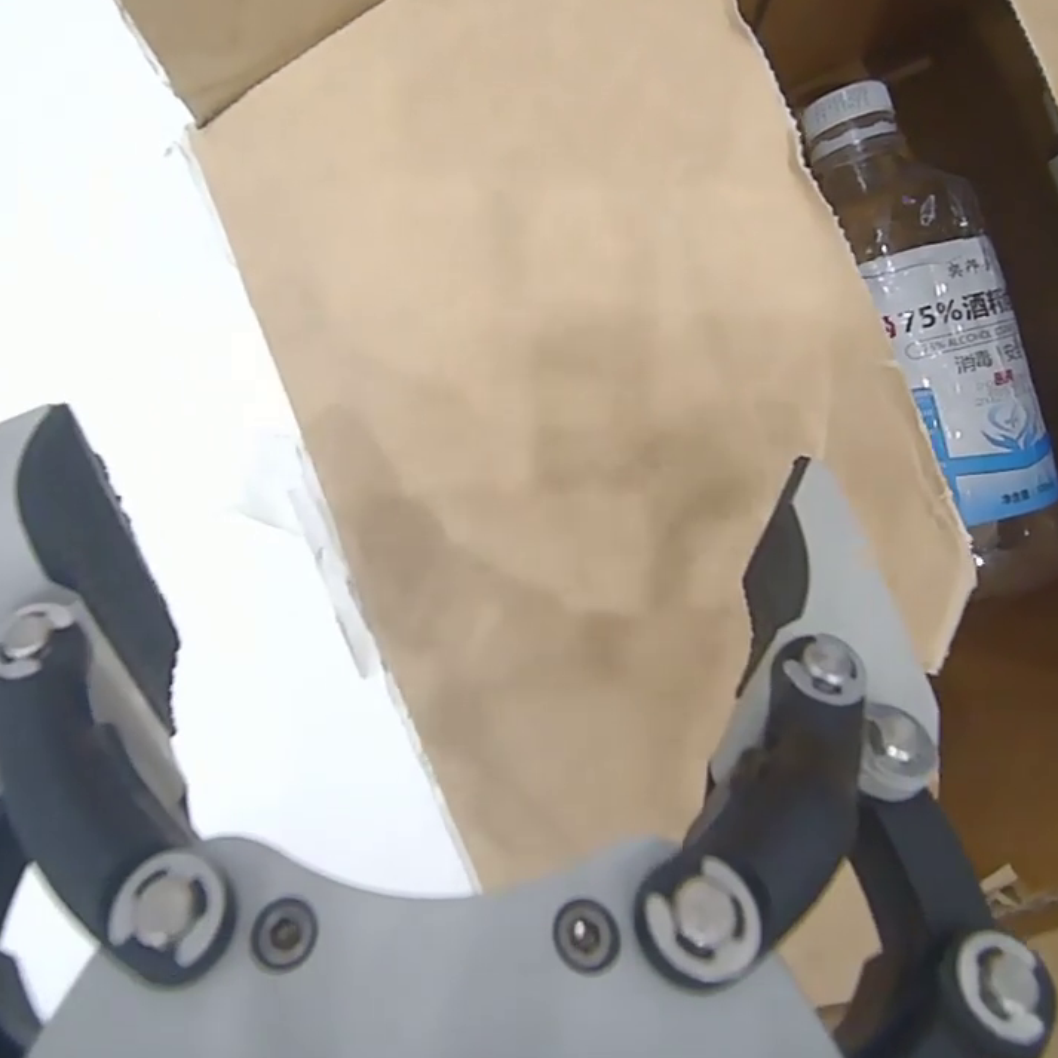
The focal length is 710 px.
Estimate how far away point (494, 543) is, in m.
0.16
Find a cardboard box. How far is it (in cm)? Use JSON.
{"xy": [558, 294], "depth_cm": 15.4}
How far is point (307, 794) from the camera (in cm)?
34.1
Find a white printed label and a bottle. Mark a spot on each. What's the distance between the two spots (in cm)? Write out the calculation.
White printed label: pixel (940, 299), depth ≈ 22.5 cm
Bottle: pixel (907, 217), depth ≈ 23.1 cm
Offset across the image ≈ 2.9 cm
Depth offset = 23.1 - 22.5 = 0.6 cm
Total distance = sqrt(offset across the image^2 + depth offset^2) = sqrt(2.9^2 + 0.6^2) = 3.0 cm
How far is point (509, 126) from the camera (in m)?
0.15
